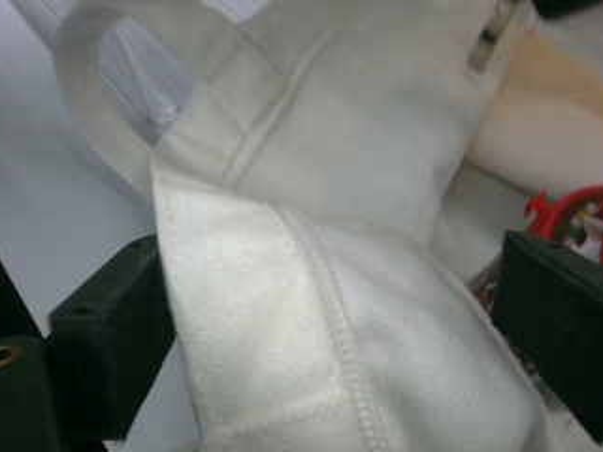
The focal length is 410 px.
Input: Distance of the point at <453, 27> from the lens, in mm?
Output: 186
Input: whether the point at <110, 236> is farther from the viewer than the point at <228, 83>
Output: yes
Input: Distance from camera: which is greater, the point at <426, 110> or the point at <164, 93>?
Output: point at <164, 93>
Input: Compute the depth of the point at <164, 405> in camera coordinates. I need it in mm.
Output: 162
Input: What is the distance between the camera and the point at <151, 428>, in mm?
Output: 159
